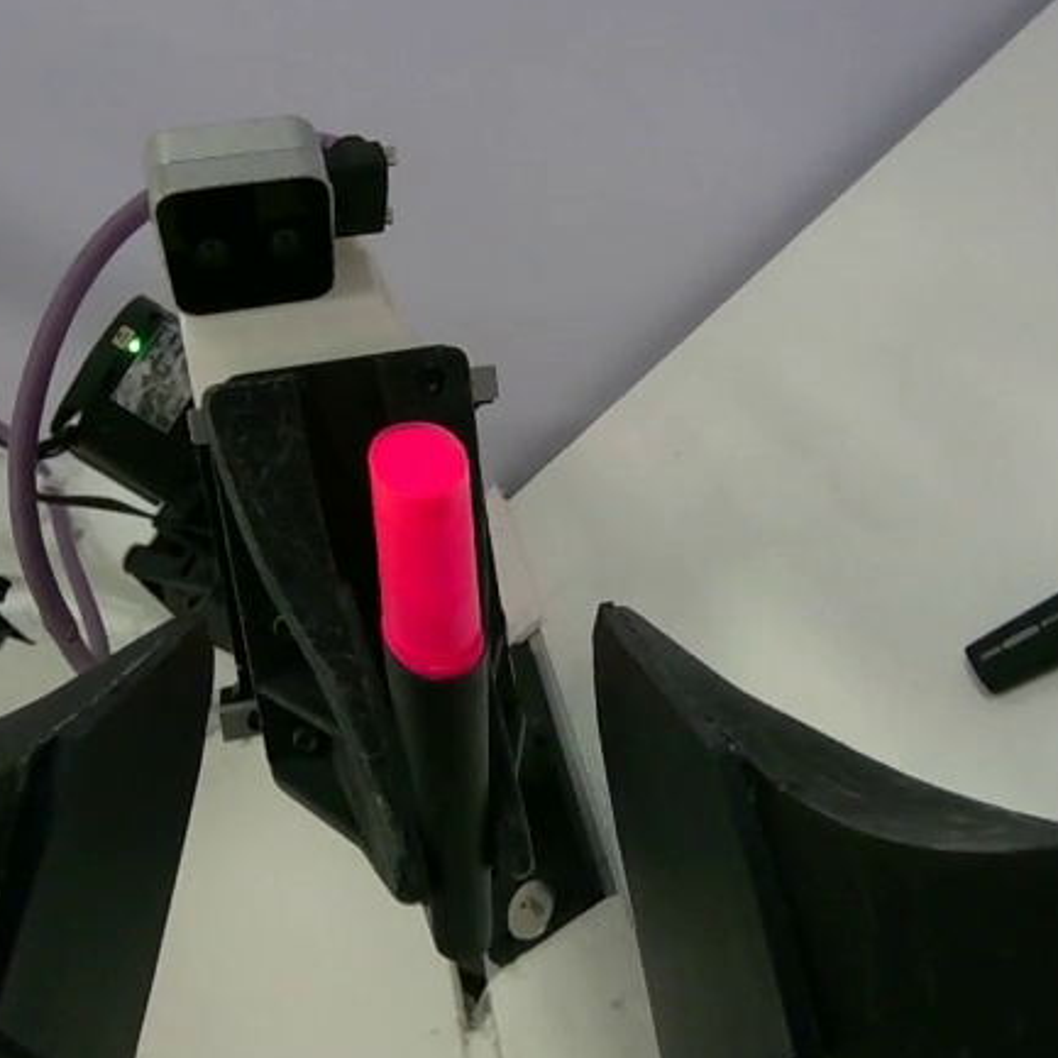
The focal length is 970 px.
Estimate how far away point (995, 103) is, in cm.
58.3
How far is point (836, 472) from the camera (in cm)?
50.0
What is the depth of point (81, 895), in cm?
9.5
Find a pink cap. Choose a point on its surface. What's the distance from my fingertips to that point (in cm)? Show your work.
Where the fingertips would meet: at (400, 631), depth ≈ 14.9 cm
Pink cap: at (421, 475), depth ≈ 14.1 cm
Ahead = object depth − fingertip depth = 14.1 − 14.9 = -0.8 cm
Right of the fingertips ≈ 0.3 cm
Down from the fingertips ≈ -2.4 cm
Total distance = √(ahead² + right² + down²) = √((-0.8)² + 0.3² + (-2.4)²) = 2.5 cm
